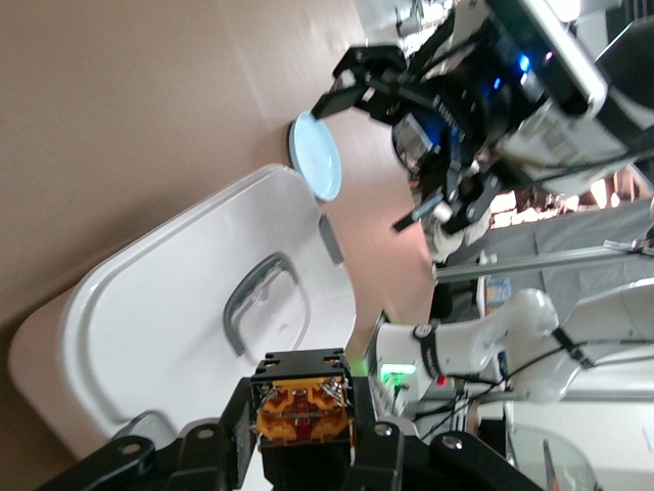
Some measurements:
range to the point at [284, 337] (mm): 392
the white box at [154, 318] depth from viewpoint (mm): 268
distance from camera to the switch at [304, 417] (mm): 136
